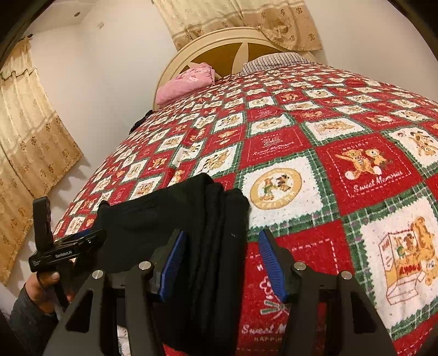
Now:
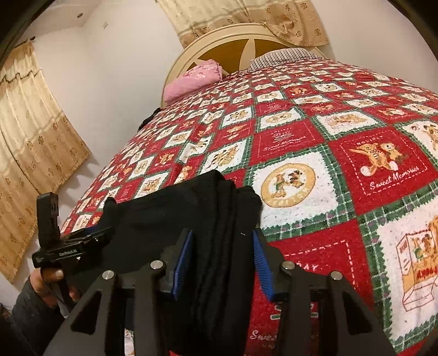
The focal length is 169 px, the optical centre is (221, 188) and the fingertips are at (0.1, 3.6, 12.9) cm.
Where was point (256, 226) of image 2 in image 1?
[246, 226]
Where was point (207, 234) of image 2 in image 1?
[197, 235]
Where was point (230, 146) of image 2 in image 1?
[221, 151]
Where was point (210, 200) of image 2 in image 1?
[199, 202]
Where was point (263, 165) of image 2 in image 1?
[252, 169]
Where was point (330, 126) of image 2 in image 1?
[318, 132]
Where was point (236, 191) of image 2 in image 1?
[224, 193]
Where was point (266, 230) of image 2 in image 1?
[255, 229]
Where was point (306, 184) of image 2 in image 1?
[293, 188]
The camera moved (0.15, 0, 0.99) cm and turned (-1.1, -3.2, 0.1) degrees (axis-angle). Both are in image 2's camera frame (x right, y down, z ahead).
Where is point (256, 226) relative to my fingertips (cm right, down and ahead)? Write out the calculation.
Same point in image 1: (246, 226)
Lens distortion: small
With the camera's turn undone = (246, 226) rotated by (1.1, 3.2, -0.1) degrees = (256, 223)
Parallax in y = 223 - 226 = -3 px, too small to triangulate
Depth by eye ≈ 12.2 cm
Right of the camera = (x - centre x) * depth / focal length = (256 - 221) * 12.2 / 169 = 2.5 cm
Down from the camera = (y - centre y) * depth / focal length = (226 - 188) * 12.2 / 169 = 2.7 cm
From the fingertips = (right, down, depth) - fingertips = (2.5, 2.7, 12.2) - (0.1, 3.6, 12.9) = (2.4, -0.9, -0.7) cm
Between the fingers? maybe
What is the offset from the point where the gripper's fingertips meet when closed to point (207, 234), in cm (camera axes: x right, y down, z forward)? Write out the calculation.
Same point in image 1: (197, 235)
Lens distortion: small
With the camera's turn undone = (197, 235) rotated by (1.1, 3.2, -0.1) degrees = (207, 231)
Parallax in y = 231 - 234 = -3 px, too small to triangulate
Depth by eye ≈ 12.0 cm
Right of the camera = (x - centre x) * depth / focal length = (207 - 221) * 12.0 / 169 = -1.0 cm
Down from the camera = (y - centre y) * depth / focal length = (234 - 188) * 12.0 / 169 = 3.3 cm
From the fingertips = (right, down, depth) - fingertips = (-1.0, 3.3, 12.0) - (0.1, 3.6, 12.9) = (-1.1, -0.3, -0.9) cm
Between the fingers? yes
